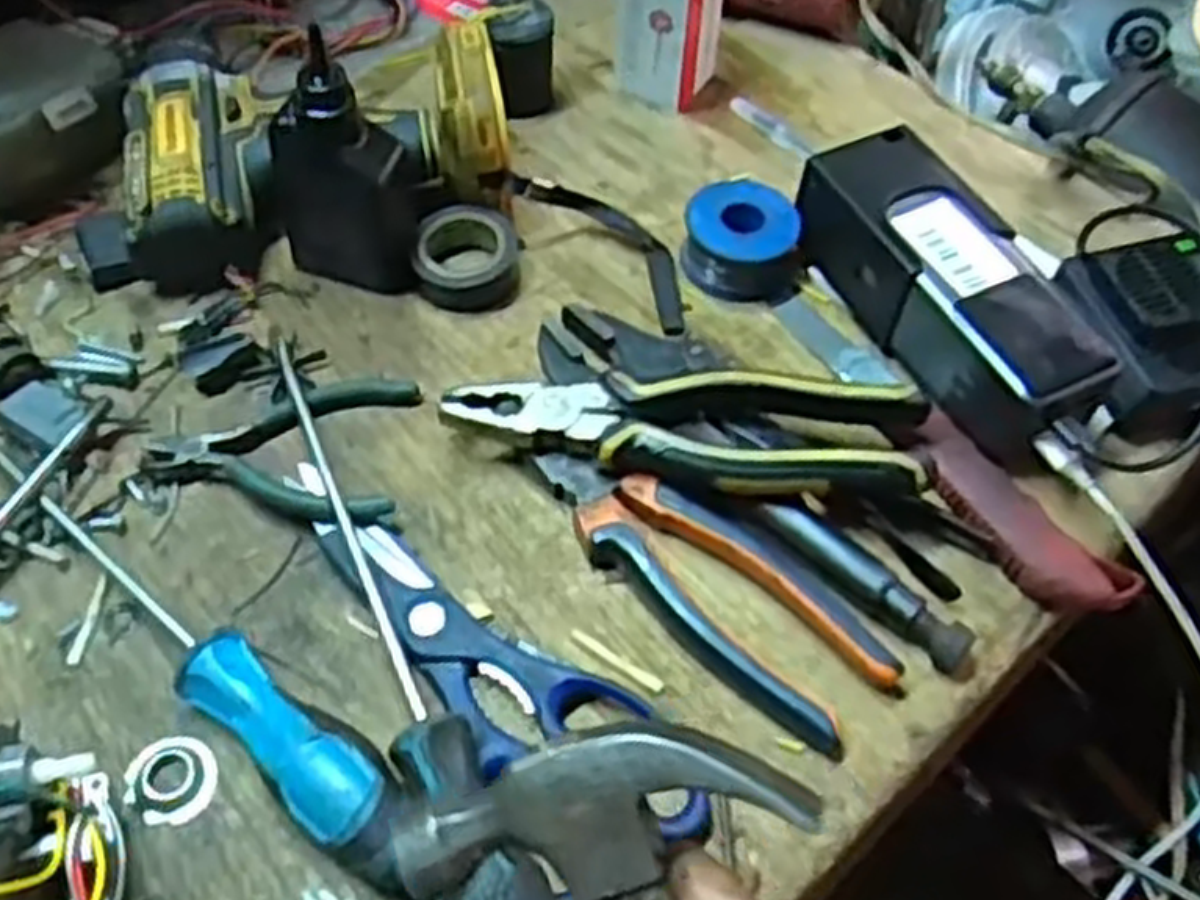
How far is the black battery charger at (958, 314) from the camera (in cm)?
54.6
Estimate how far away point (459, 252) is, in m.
0.579
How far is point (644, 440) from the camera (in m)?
0.492
